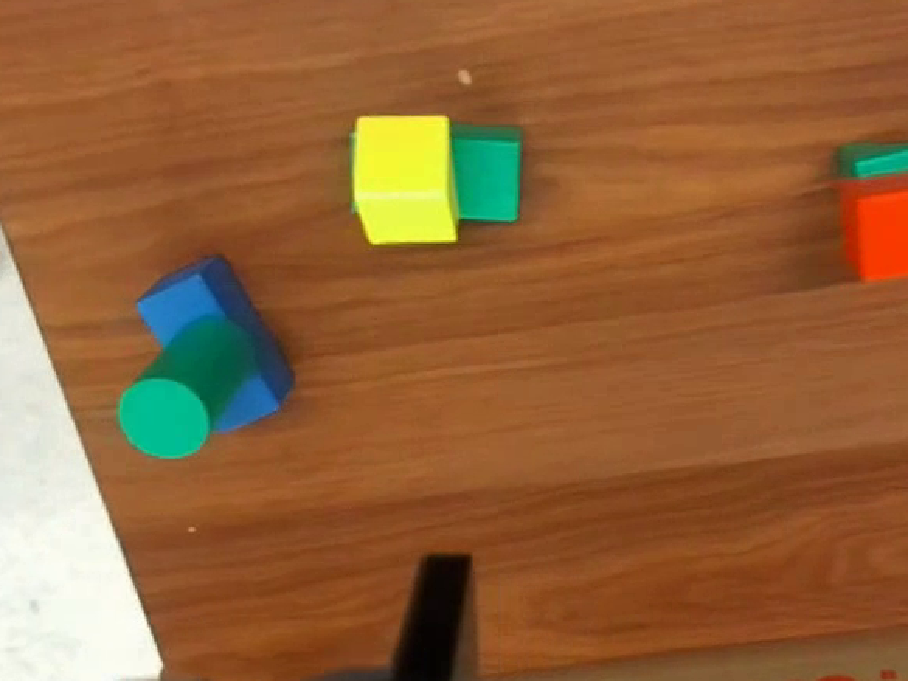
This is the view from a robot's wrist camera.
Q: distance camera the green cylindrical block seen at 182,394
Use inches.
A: 14.4
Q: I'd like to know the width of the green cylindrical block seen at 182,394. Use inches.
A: 1.1
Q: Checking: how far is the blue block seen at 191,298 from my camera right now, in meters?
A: 0.416
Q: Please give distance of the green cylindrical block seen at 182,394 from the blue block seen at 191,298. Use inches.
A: 2.5
